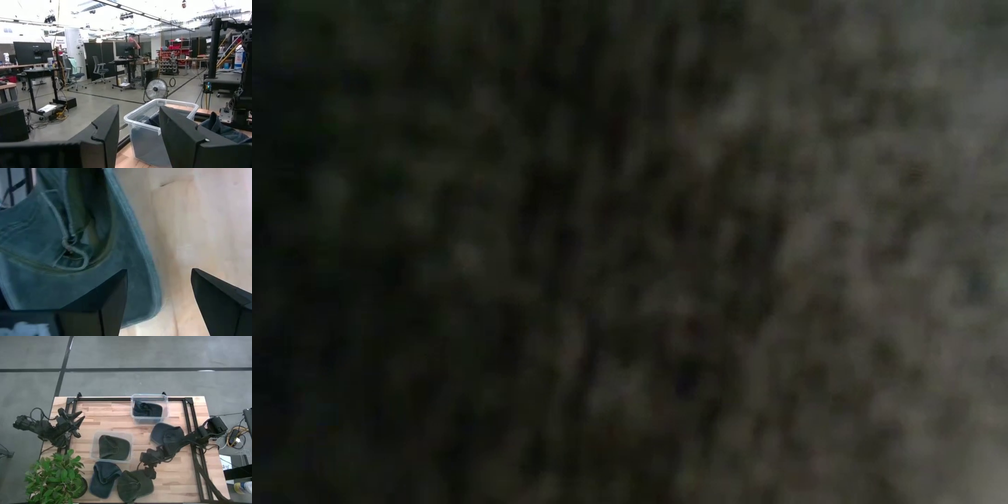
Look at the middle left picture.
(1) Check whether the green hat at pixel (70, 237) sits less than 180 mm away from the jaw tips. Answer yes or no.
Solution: Yes
